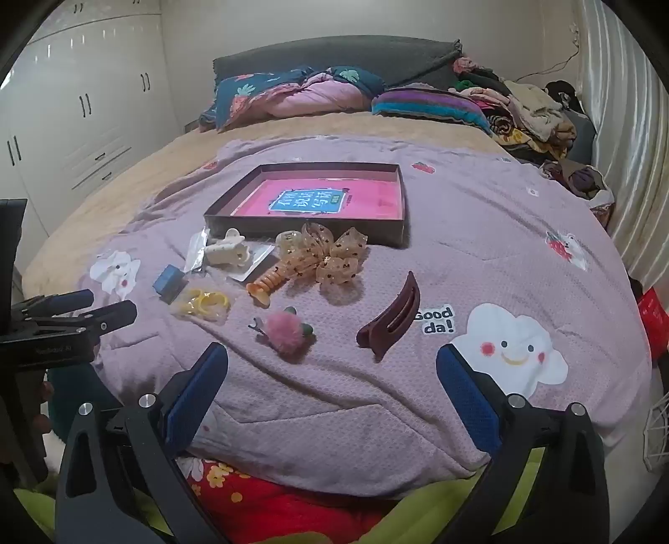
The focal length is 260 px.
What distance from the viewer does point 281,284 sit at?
30.0cm

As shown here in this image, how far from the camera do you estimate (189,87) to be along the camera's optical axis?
75.16 inches

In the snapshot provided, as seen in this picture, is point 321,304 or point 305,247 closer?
point 321,304

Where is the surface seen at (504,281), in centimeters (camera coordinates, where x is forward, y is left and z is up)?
(26.7, -21.5, -0.8)

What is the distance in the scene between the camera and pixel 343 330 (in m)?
0.25

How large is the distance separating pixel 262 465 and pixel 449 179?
58.7cm

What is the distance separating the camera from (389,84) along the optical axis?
1598 millimetres

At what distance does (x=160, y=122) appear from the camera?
1.96 meters

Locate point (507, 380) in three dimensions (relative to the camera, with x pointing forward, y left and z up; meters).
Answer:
(0.186, -0.166, -0.100)

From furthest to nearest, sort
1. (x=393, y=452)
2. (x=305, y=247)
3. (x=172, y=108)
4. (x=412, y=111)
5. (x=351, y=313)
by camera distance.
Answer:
(x=172, y=108), (x=412, y=111), (x=305, y=247), (x=351, y=313), (x=393, y=452)

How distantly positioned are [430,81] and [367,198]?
75.35 inches

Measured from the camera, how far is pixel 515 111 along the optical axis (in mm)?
1115

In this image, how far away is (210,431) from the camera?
0.22 meters

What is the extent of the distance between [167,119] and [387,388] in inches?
126.38

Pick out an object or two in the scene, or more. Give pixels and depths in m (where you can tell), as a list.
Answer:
- wardrobe (83, 105)
- blue box (168, 279): 0.291 m
- curtain (627, 125)
- shallow brown box (307, 215)
- orange spiral clip (267, 281): 0.289 m
- dotted bow (330, 251): 0.298 m

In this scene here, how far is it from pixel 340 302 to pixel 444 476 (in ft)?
0.70

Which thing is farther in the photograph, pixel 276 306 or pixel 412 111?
pixel 412 111

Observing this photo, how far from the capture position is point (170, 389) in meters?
0.07
